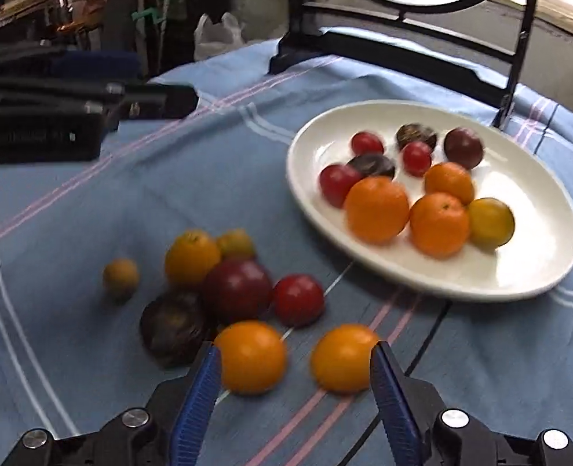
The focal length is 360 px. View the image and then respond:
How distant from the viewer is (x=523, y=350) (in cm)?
18.4

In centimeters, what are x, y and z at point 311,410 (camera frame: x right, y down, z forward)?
(1.3, 9.3, 17.1)

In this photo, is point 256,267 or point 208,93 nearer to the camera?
point 256,267

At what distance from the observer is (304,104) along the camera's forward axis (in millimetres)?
422

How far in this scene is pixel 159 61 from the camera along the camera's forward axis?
167.5 cm

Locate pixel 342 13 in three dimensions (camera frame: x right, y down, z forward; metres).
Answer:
(0.081, -0.333, 0.460)

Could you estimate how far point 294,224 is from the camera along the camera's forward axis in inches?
10.69

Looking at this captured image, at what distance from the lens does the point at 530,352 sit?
0.18 meters

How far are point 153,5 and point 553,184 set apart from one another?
1973mm

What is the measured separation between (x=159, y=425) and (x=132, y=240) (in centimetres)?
21.2

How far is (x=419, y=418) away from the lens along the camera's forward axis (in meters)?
0.07

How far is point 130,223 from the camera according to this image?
275 millimetres

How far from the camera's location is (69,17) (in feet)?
8.21

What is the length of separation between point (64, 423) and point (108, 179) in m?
0.23

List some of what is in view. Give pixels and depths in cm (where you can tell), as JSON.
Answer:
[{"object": "black cable", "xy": [431, 334]}, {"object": "white plate", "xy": [543, 271], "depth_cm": 20.4}, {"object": "tomato", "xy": [299, 298], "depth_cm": 19.6}, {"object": "dark red plum", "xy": [464, 148], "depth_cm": 29.6}]

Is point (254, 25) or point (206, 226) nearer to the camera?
point (206, 226)

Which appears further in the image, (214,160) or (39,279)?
(214,160)

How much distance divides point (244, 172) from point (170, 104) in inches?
6.65
